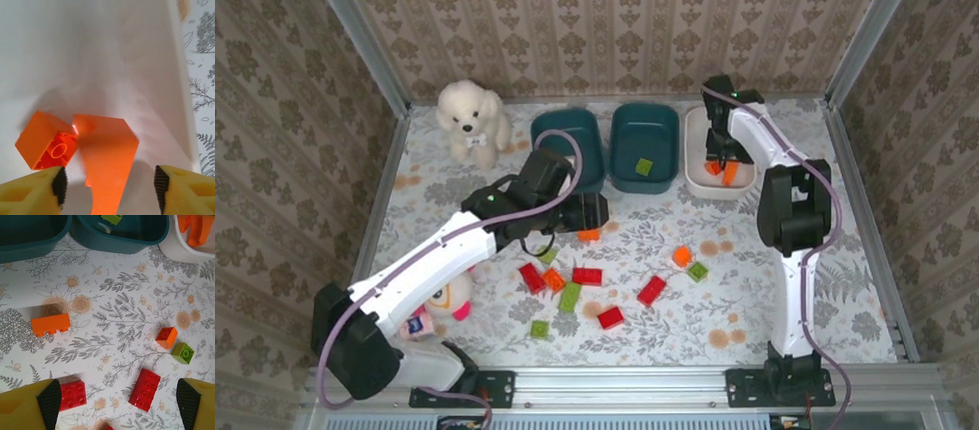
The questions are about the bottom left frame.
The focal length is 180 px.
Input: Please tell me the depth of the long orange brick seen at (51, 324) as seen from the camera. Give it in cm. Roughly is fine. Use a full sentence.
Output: Measured from the camera, the long orange brick seen at (51, 324) is 23 cm away.
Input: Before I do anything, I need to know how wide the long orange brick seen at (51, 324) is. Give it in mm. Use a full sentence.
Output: Side to side, the width of the long orange brick seen at (51, 324) is about 24 mm.
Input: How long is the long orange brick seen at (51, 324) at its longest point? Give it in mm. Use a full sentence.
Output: From one end to the other, the long orange brick seen at (51, 324) is roughly 48 mm.
